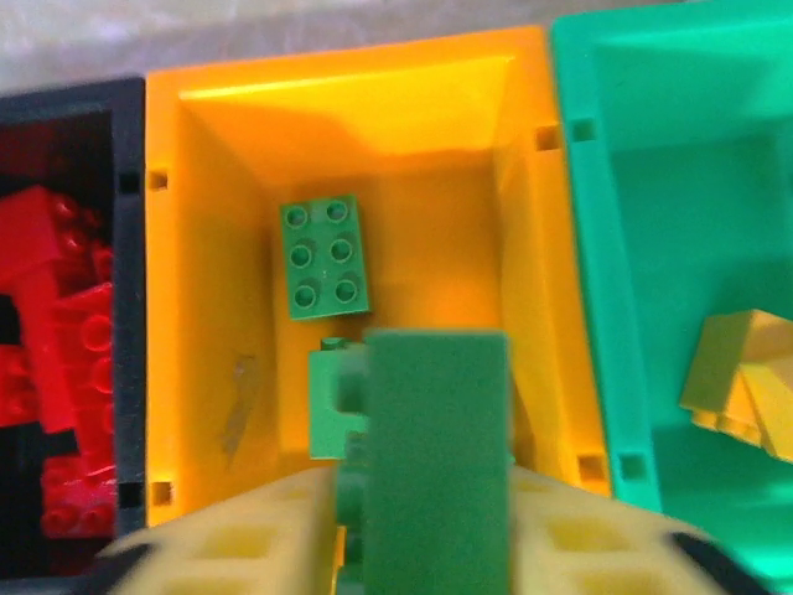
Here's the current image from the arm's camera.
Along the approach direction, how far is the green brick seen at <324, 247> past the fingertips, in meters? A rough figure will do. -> 0.11 meters.
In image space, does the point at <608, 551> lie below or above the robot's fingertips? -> Below.
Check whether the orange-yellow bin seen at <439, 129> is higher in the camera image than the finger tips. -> Yes.
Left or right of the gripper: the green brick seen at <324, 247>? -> Left.
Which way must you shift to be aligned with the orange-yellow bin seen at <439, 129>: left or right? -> Right.
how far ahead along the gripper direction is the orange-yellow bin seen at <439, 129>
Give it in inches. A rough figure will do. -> 5 inches.
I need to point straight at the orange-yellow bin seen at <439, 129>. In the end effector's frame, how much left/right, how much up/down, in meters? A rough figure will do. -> 0.01 meters to the right and 0.05 meters up.
